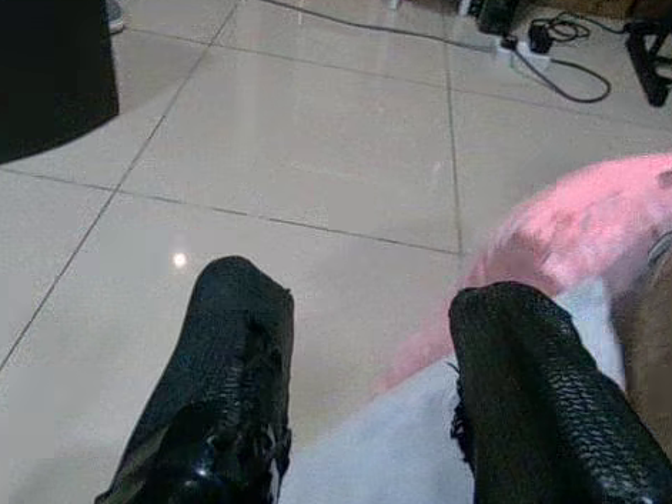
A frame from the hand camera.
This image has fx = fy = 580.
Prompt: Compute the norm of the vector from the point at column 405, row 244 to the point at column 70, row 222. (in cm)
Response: About 52.1 cm

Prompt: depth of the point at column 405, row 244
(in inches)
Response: About 37.1 in

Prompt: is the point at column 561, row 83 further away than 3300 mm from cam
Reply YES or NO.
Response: NO

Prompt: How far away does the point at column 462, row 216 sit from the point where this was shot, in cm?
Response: About 100.8 cm

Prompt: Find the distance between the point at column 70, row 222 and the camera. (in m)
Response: About 0.885 m

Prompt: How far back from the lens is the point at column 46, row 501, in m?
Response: About 0.603 m

